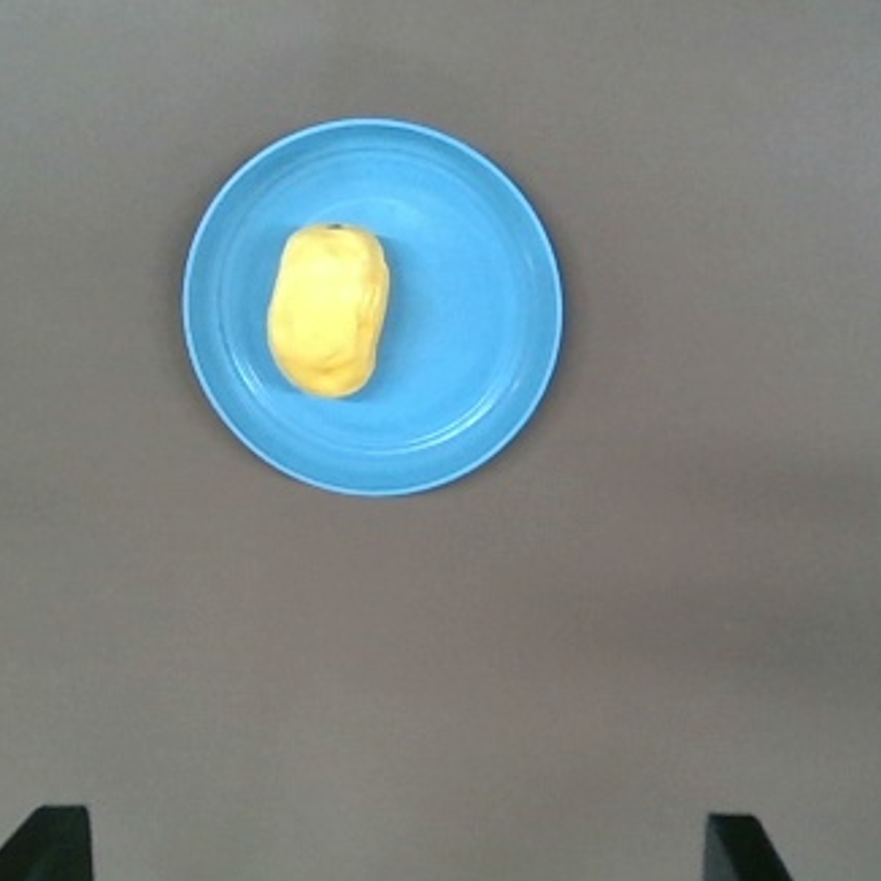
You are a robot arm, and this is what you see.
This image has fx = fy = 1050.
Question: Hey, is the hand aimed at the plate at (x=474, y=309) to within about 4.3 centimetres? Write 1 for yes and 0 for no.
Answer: 0

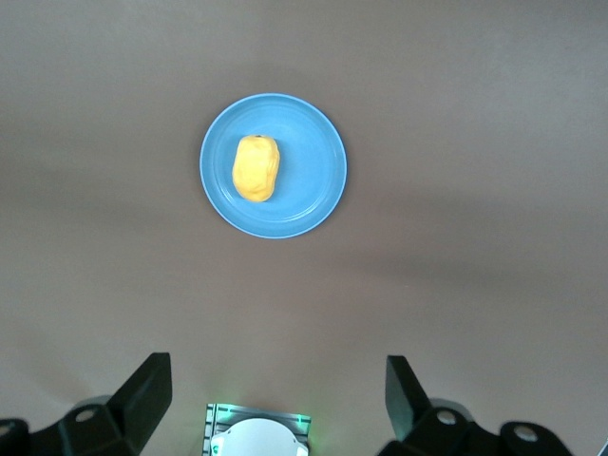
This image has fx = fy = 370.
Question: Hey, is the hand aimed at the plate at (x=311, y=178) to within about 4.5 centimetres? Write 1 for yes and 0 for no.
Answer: 0

